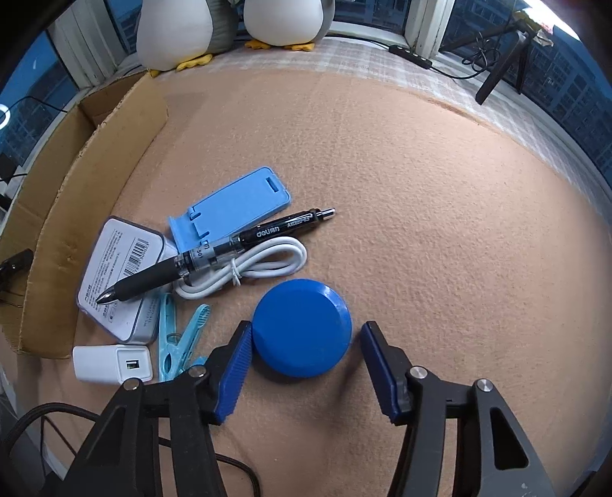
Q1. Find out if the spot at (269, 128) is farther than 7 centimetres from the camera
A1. Yes.

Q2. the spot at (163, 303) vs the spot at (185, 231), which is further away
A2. The spot at (185, 231).

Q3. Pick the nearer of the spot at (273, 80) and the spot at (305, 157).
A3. The spot at (305, 157).

